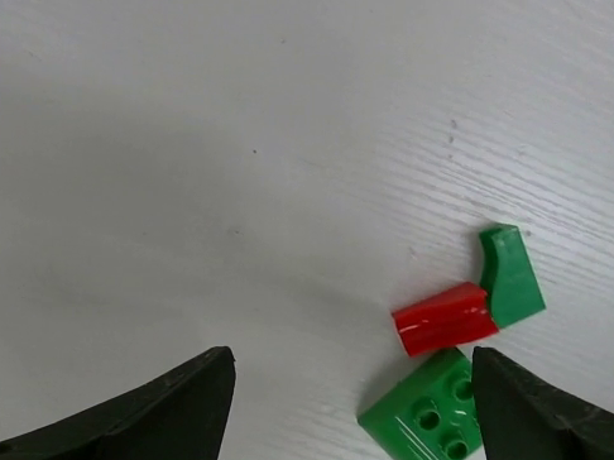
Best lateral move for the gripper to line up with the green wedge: right.
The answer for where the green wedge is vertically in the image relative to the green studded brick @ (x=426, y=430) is up.
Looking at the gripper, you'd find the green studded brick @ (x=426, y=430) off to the right in this shot.
